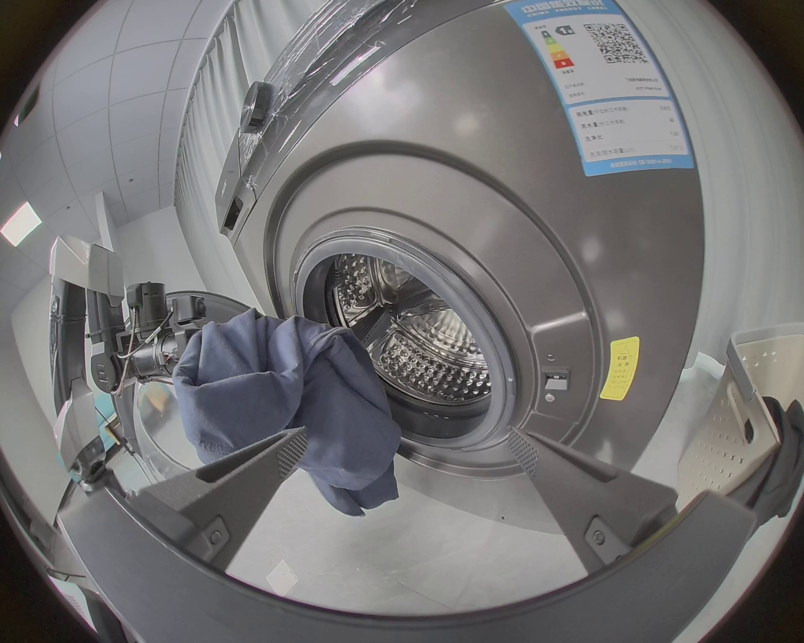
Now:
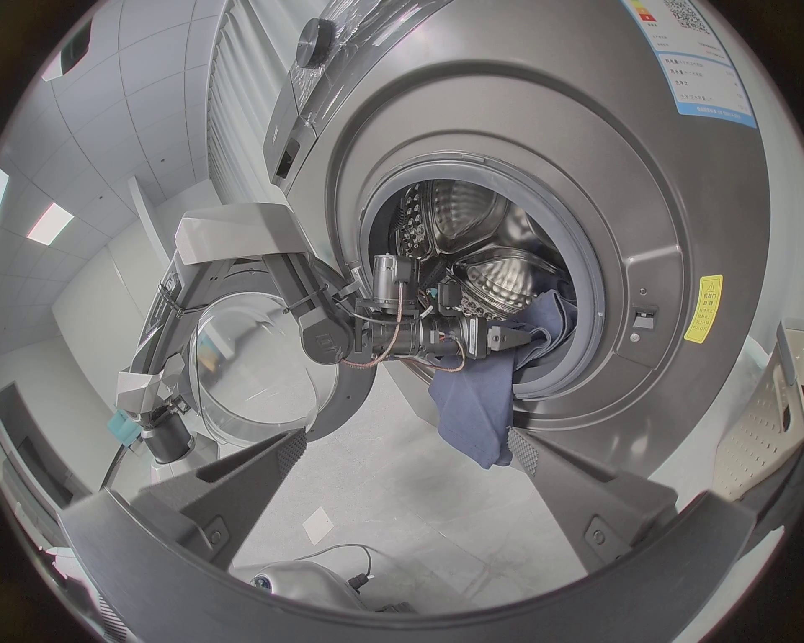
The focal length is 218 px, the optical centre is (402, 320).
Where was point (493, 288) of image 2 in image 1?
[438, 335]
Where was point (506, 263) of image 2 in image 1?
[449, 312]
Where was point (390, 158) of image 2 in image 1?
[316, 228]
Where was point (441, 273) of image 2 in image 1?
[386, 322]
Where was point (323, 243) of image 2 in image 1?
[265, 295]
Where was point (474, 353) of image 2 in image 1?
moved
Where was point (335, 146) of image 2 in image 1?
[271, 210]
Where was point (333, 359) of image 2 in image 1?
moved
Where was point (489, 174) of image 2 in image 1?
[397, 253]
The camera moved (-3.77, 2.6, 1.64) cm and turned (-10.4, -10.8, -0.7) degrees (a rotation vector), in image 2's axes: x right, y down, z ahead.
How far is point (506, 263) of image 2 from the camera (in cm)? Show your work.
Match in image 1: (449, 312)
Lens distortion: small
With the camera's turn undone = (449, 312) rotated by (10.4, 10.8, 0.7) degrees = (497, 271)
Shift in x = 497 - 506 = -9 px, too small to triangulate
Estimated depth ≈ 48.1 cm
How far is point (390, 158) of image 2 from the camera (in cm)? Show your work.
Match in image 1: (316, 228)
Lens distortion: too large to triangulate
Estimated depth ≈ 18.8 cm
